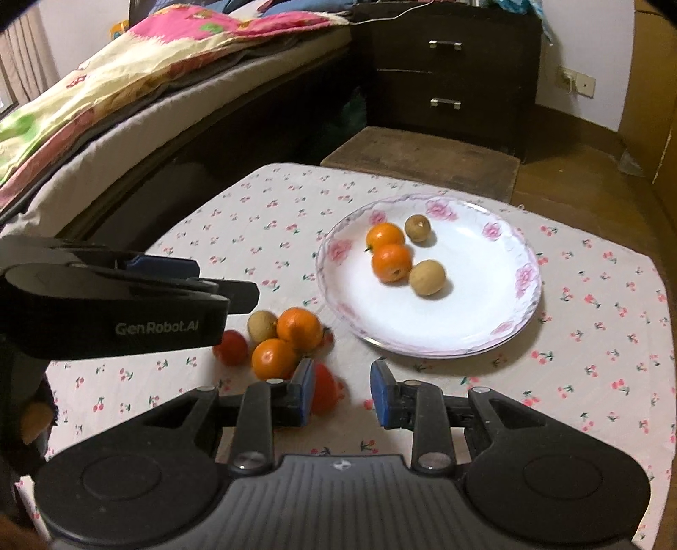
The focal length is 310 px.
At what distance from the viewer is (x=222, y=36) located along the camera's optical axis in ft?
1.34

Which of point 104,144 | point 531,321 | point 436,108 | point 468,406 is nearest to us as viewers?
point 468,406

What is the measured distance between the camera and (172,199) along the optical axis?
1.365 feet

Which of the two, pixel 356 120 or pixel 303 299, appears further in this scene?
pixel 356 120

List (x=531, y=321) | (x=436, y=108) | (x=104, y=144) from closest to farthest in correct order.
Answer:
(x=531, y=321) → (x=104, y=144) → (x=436, y=108)

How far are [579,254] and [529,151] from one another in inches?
34.94

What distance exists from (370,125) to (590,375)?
1022mm

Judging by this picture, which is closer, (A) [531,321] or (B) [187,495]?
(B) [187,495]

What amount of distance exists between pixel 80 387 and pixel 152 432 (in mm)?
285

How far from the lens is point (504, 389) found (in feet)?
0.64

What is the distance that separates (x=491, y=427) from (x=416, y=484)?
27 mm

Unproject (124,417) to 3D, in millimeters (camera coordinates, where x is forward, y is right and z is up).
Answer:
(210, -188, -107)

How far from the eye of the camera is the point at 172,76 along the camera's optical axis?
0.36 m

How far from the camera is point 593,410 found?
16.7cm

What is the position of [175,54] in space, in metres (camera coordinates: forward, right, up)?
(0.358, -0.279, 0.403)

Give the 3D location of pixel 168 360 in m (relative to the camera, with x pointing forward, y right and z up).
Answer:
(0.245, -0.154, -0.058)

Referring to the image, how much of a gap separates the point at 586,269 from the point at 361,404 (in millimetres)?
260

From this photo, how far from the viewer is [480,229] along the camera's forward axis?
11.01 inches

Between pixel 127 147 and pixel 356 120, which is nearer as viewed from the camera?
pixel 127 147

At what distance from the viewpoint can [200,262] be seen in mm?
320

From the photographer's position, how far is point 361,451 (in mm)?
186

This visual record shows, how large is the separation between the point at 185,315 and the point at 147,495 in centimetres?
6.9

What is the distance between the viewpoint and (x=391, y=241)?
26.7cm
